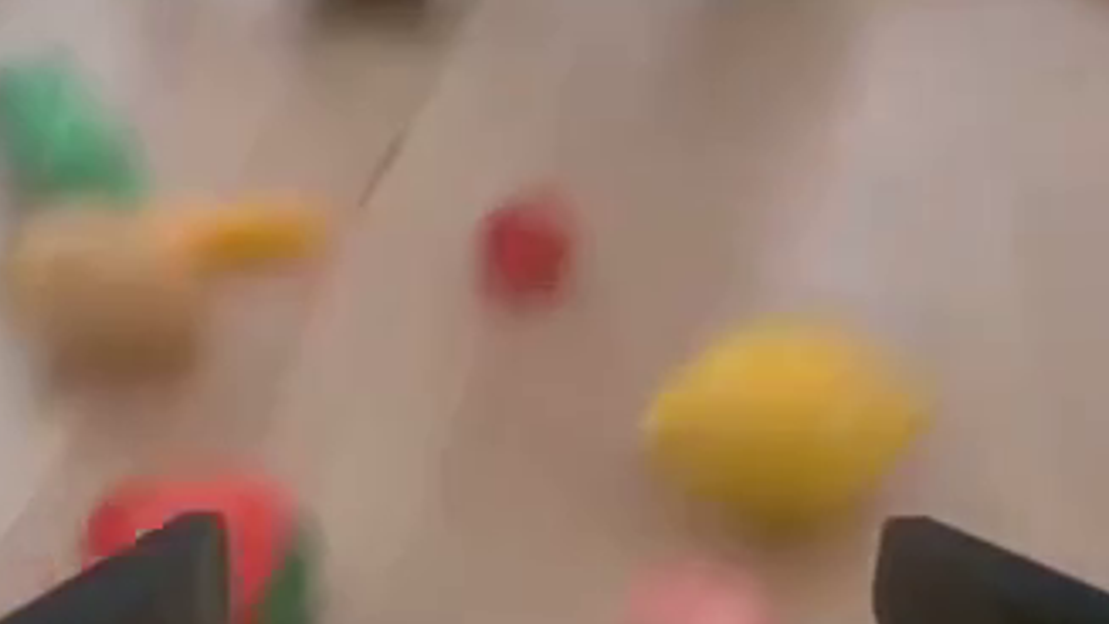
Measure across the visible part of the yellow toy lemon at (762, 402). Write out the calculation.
Real size: about 4.4 cm
Edges: (710, 350), (856, 496)
Size in the image = sqrt((856 - 710)^2 + (496 - 350)^2) = 206 px
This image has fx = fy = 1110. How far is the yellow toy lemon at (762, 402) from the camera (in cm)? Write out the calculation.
Depth = focal length * real size / size in the image = 1110 * 4.4 / 206 = 23.7 cm
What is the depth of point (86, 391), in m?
0.292
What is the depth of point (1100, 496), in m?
0.258
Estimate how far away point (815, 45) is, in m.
0.404
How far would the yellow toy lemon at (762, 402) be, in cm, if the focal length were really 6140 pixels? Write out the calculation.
Depth = focal length * real size / size in the image = 6140 * 4.4 / 206 = 131.1 cm
